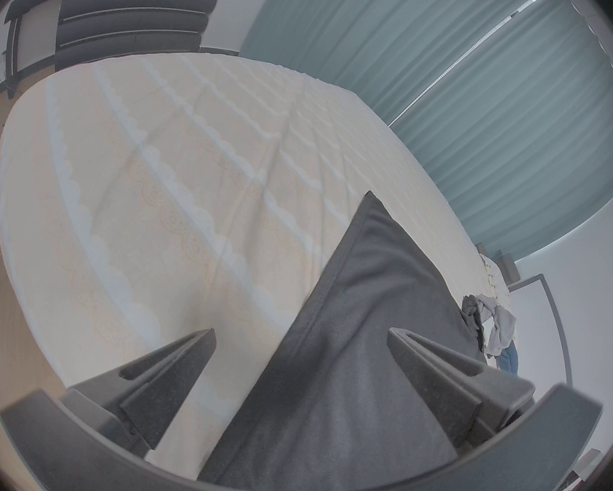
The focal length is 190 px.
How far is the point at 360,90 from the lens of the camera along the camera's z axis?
1.159 meters

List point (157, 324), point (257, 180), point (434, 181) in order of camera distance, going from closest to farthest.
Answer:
point (157, 324) < point (257, 180) < point (434, 181)

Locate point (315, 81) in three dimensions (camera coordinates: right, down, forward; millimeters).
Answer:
(42, -639, 587)

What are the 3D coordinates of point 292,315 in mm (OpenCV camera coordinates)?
(-11, 58, 149)

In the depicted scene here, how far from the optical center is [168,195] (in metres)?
0.124

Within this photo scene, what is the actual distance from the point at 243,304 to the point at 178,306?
0.148 ft

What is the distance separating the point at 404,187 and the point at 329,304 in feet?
1.571

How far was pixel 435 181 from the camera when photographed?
4.248 feet

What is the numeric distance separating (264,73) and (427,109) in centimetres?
130.8

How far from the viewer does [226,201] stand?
0.504 ft

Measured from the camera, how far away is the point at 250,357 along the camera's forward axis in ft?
0.379

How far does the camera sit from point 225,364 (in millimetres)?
104

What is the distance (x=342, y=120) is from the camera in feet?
1.533

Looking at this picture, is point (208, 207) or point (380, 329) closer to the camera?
point (208, 207)

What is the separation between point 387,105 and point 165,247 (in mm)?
1632

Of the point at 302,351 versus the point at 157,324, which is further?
the point at 302,351

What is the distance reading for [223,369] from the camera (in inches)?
4.00

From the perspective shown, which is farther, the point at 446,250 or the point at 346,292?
the point at 446,250

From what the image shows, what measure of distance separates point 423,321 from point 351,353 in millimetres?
166

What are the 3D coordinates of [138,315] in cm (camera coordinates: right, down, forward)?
(-10.1, 4.3, 8.5)

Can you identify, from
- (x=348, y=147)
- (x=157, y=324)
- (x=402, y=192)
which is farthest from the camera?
(x=402, y=192)

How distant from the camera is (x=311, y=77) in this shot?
1.928 feet

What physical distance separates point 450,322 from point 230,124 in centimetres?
50.5
